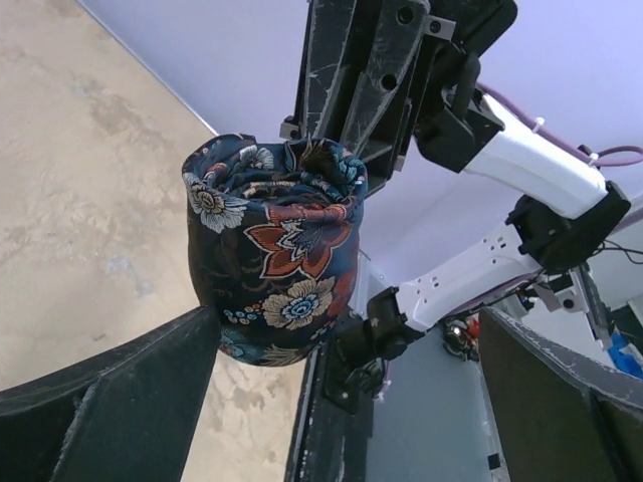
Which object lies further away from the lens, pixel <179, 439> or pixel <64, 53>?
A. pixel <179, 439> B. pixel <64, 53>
B
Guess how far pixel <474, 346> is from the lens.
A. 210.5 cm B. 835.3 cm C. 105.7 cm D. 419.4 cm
C
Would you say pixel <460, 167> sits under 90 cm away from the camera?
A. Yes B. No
A
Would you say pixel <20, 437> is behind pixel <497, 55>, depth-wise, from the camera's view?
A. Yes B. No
B
